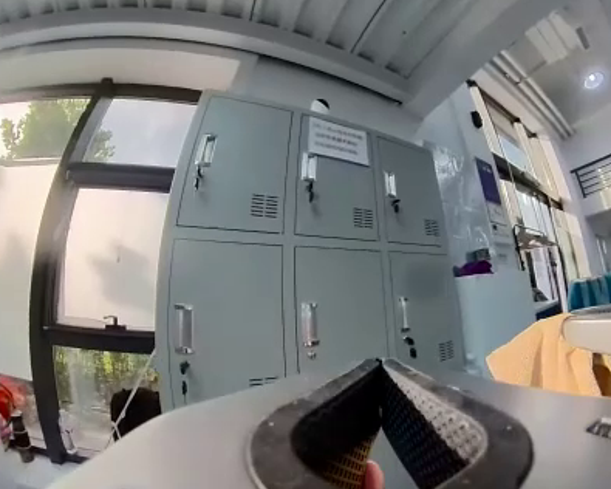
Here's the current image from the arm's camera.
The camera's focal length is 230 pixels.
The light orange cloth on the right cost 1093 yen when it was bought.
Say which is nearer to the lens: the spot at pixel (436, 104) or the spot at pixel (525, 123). The spot at pixel (436, 104)
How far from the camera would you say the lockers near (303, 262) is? 61 centimeters
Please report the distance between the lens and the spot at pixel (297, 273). 60 centimeters
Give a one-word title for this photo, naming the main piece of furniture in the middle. Lockers
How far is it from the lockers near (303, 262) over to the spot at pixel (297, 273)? 3 centimeters
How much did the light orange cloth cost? 1093 yen
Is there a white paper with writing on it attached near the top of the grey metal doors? Yes, there is.
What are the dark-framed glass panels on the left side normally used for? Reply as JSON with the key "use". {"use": "letting in daylight"}
